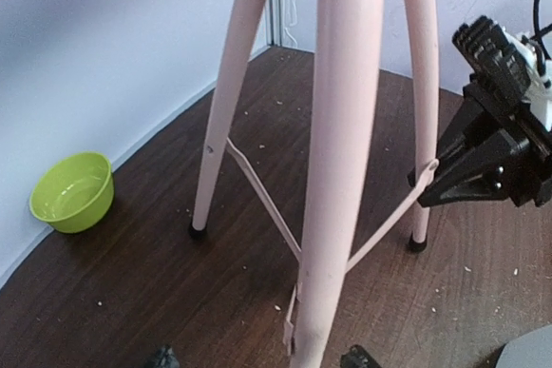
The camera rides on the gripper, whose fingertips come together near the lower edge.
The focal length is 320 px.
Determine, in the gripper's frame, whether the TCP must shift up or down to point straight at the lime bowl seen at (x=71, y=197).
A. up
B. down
B. down
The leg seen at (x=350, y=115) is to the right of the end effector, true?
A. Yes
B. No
A. Yes
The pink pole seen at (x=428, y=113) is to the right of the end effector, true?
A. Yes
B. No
A. Yes
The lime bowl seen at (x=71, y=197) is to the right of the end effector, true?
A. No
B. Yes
A. No
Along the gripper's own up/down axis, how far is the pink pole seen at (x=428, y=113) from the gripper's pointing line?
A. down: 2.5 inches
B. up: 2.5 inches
B. up: 2.5 inches
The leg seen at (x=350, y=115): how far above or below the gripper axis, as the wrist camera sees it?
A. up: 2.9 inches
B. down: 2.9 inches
A. up: 2.9 inches
